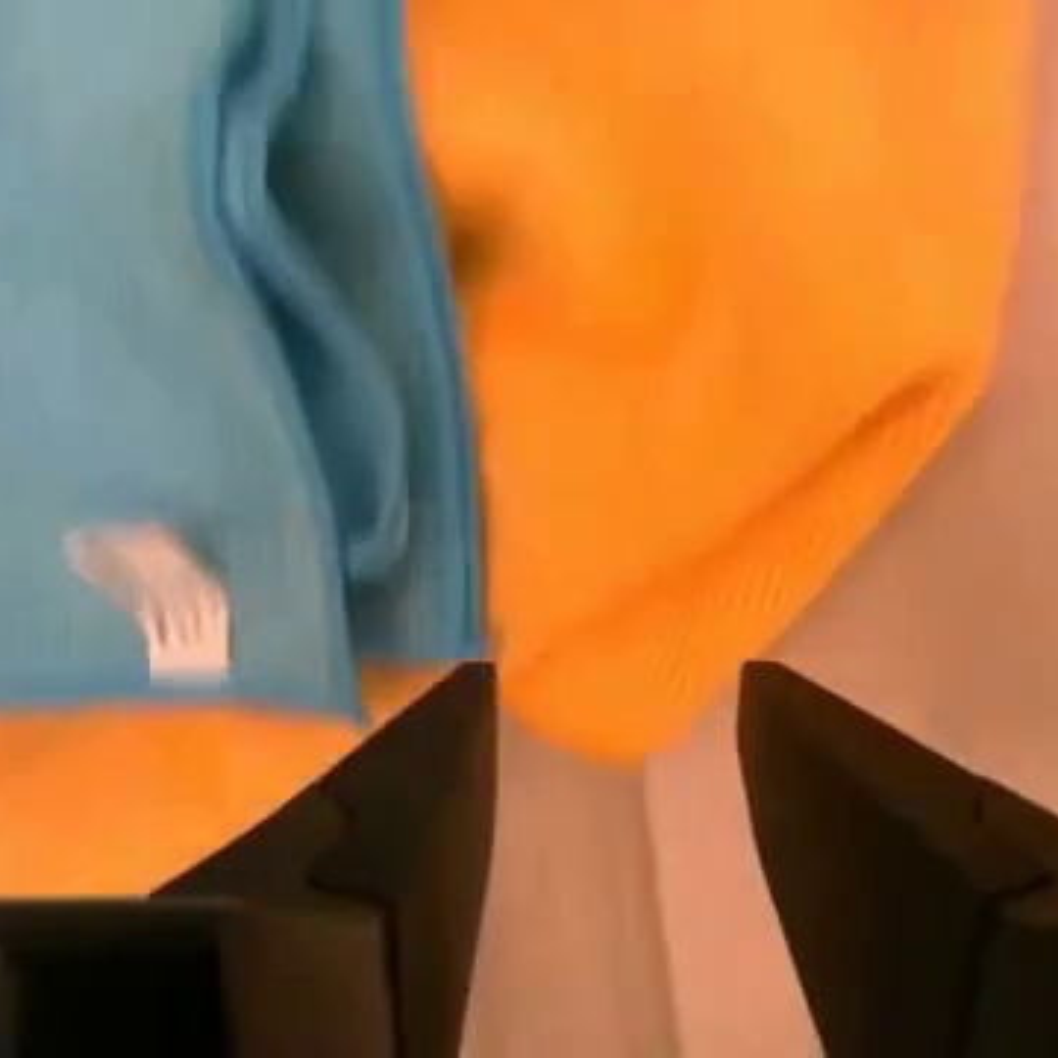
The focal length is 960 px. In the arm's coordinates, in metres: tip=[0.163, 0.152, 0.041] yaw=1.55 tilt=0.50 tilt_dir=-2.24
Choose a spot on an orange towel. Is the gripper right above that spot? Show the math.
Orange towel: pixel (730, 166)
Going straight down, the gripper lands at: (712, 641)
Offset right in the image: about 0.002 m
Offset up in the image: about 0.070 m
Image right, in the arm's axes = (cos(yaw), sin(yaw)) = (cos(1.55), sin(1.55)) = (0.021, 1.000)
Image up, in the arm's axes = (-sin(yaw), cos(yaw)) = (-1.000, 0.021)
Move = offset right * image right + offset up * image up = 0.002 * (0.021, 1.000) + 0.070 * (-1.000, 0.021) = (-0.070, 0.003) m
Target = tip + move = (0.163, 0.152) + (-0.070, 0.003) = (0.093, 0.155) m
Distance to move = sqrt((-0.070)^2 + 0.003^2) = 0.070 m
Lined up (within 0.02 m)? 0.070 >= 0.02, so no
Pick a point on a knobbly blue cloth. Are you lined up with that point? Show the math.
Knobbly blue cloth: pixel (133, 283)
Going straight down, the gripper lands at: (712, 641)
Offset right in the image: about -0.100 m
Offset up in the image: about 0.059 m
Image right, in the arm's axes = (cos(yaw), sin(yaw)) = (cos(1.55), sin(1.55)) = (0.021, 1.000)
Image up, in the arm's axes = (-sin(yaw), cos(yaw)) = (-1.000, 0.021)
Move = offset right * image right + offset up * image up = -0.100 * (0.021, 1.000) + 0.059 * (-1.000, 0.021) = (-0.061, -0.099) m
Target = tip + move = (0.163, 0.152) + (-0.061, -0.099) = (0.102, 0.053) m
Distance to move = sqrt((-0.061)^2 + (-0.099)^2) = 0.116 m
Lined up (within 0.02 m)? 0.116 >= 0.02, so no
